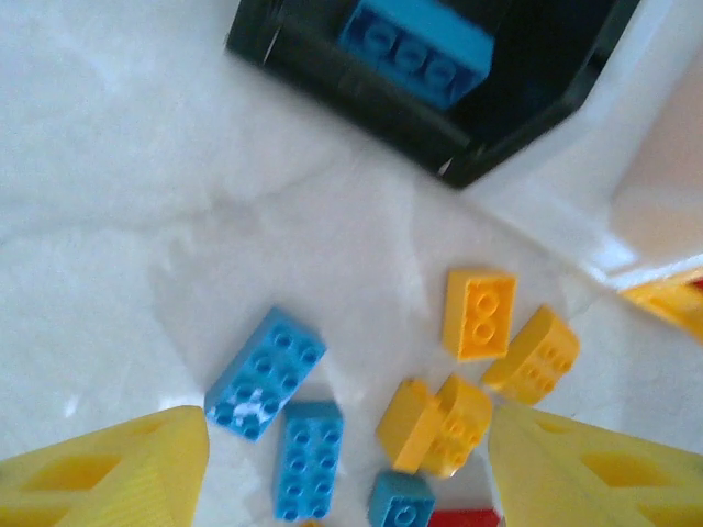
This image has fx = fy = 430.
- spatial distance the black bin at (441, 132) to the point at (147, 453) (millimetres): 159
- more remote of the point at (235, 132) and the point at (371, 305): point at (371, 305)
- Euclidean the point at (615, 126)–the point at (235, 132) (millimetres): 218
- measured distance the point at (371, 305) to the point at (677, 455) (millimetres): 179
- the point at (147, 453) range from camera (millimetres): 69
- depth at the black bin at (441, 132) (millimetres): 181
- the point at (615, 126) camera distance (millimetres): 252
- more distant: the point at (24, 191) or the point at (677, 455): point at (24, 191)
